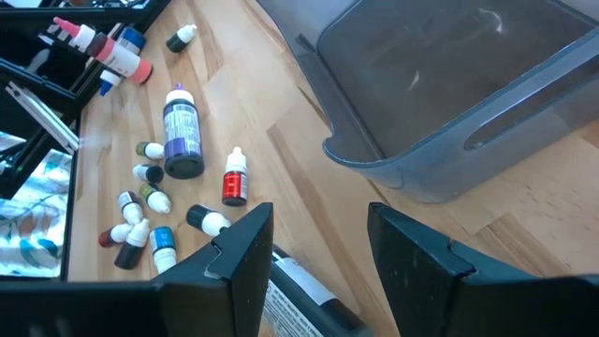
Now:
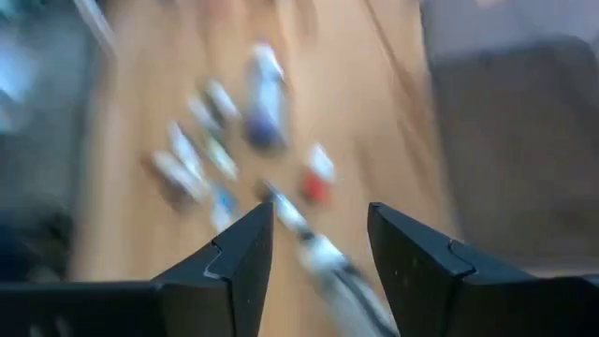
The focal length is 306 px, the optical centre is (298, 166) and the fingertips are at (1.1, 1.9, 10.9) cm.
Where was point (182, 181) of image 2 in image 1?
[131, 239]
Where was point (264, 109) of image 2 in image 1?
[182, 136]
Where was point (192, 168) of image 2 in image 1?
[134, 222]
